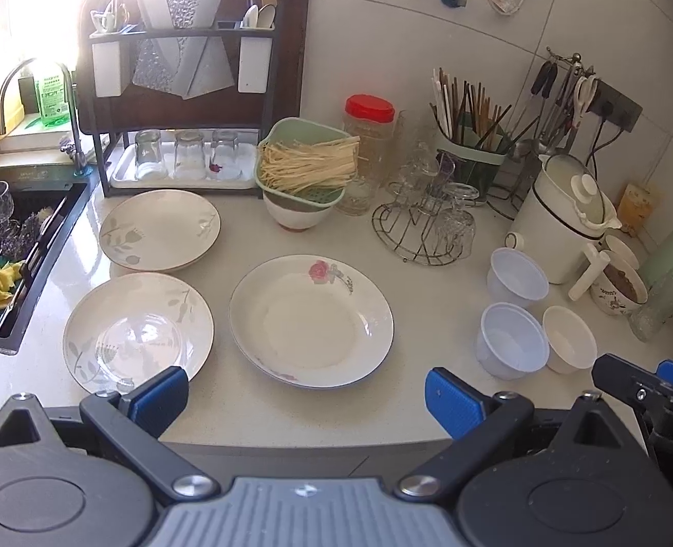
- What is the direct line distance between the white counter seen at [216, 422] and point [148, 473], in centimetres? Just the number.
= 35.0
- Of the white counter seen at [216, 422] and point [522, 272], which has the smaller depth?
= white counter seen at [216, 422]
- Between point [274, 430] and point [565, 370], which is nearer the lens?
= point [274, 430]
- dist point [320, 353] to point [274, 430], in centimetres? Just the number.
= 11.4
